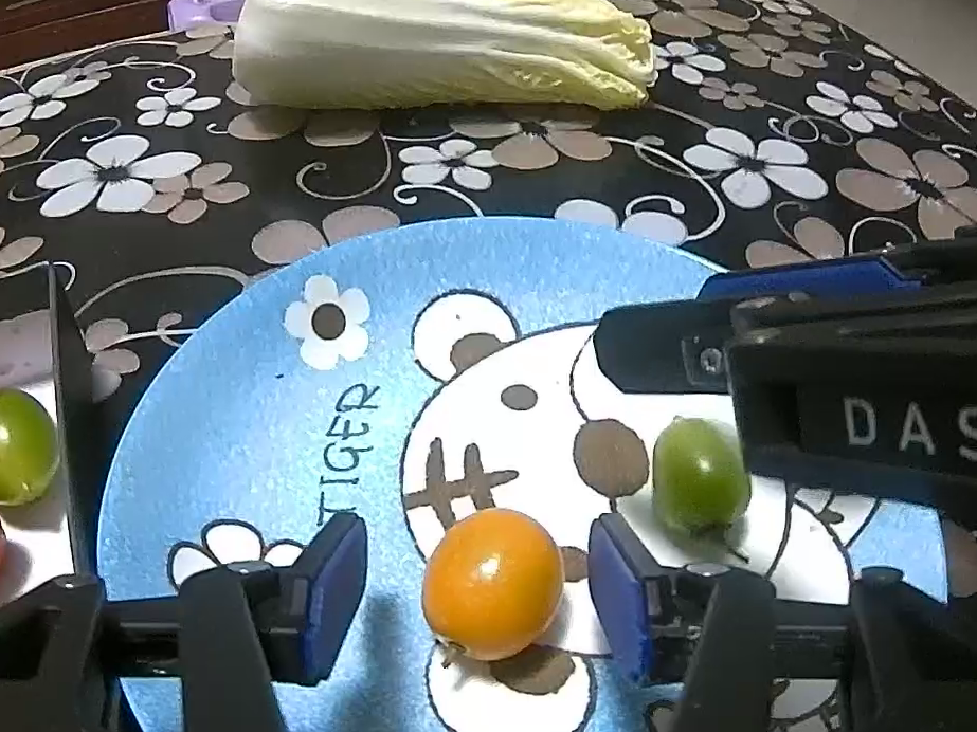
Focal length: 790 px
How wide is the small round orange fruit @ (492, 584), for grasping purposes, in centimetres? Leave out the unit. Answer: 3.1
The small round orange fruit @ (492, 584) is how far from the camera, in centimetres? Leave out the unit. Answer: 16.5
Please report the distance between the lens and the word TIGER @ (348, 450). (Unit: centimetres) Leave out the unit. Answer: 22.0
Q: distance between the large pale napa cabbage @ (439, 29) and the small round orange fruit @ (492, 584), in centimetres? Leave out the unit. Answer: 25.7
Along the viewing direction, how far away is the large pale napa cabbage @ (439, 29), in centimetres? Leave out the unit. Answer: 33.3
